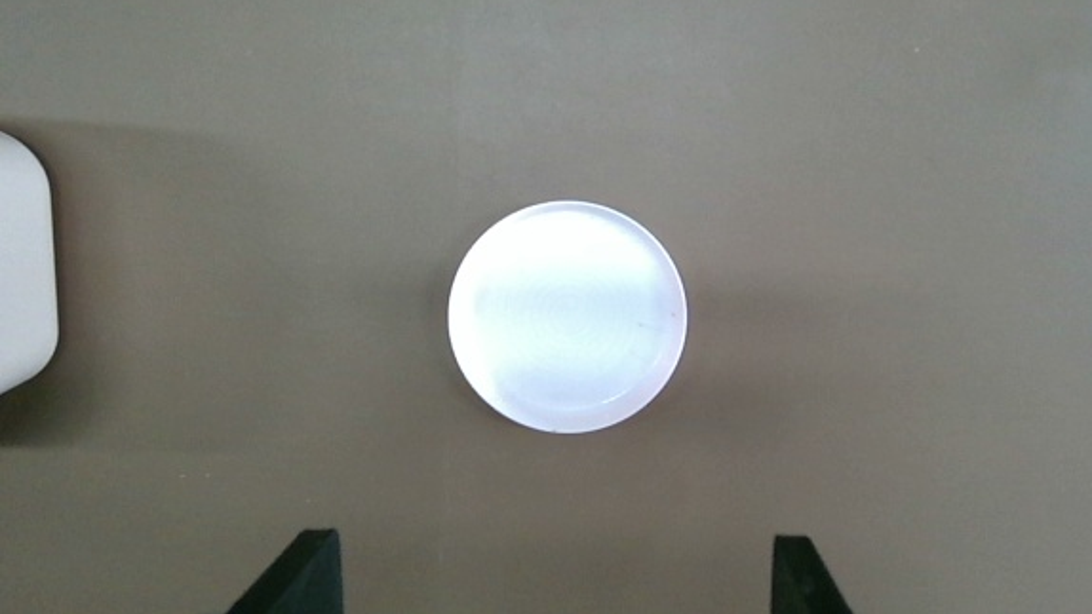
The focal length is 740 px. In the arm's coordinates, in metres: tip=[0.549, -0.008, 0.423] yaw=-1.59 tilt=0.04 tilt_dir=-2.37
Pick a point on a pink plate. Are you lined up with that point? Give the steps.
Pink plate: pixel (567, 312)
Spot straight below the gripper: (578, 283)
Offset right in the picture ≈ -0.010 m
Offset up in the picture ≈ -0.024 m
Picture right, in the arm's axes = (cos(yaw), sin(yaw)) = (cos(-1.59), sin(-1.59)) = (-0.019, -1.000)
Picture up, in the arm's axes = (-sin(yaw), cos(yaw)) = (1.000, -0.019)
Move = offset right * picture right + offset up * picture up = -0.010 * (-0.019, -1.000) + (-0.024) * (1.000, -0.019) = (-0.024, 0.010) m
Target = tip + move = (0.549, -0.008) + (-0.024, 0.010) = (0.525, 0.002) m
Length of the move = sqrt((-0.024)^2 + 0.010^2) = 0.026 m
Lined up (within 0.02 m)? 0.026 >= 0.02, so no
